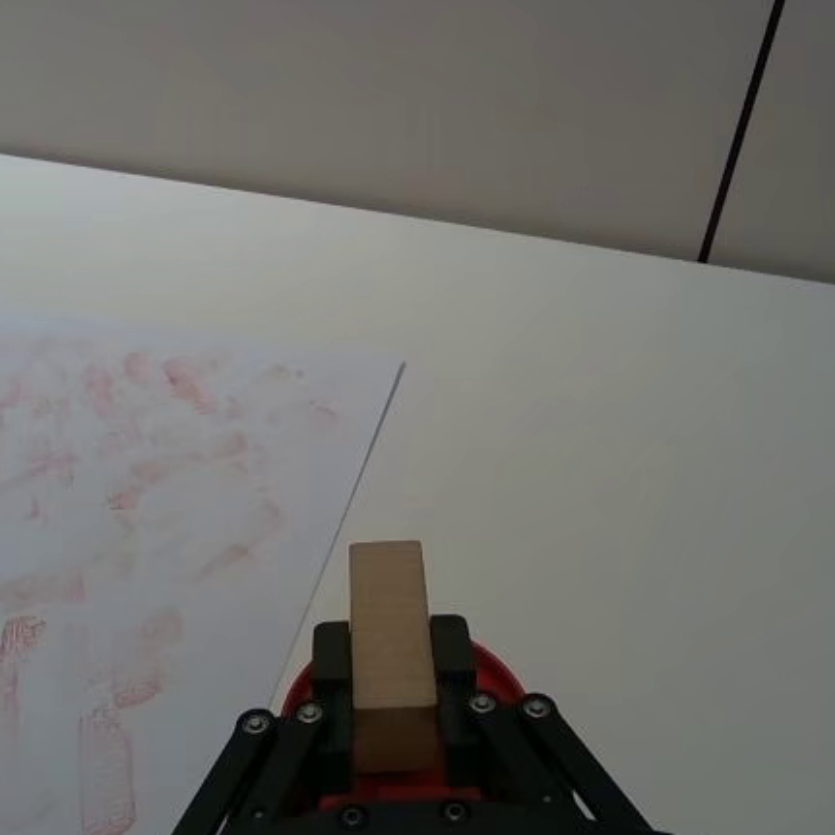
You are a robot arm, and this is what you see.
- breadth of the stamp: 1.7 centimeters.
- the stamp range from camera: 16.3 centimeters.
- est. length of the stamp: 4.9 centimeters.
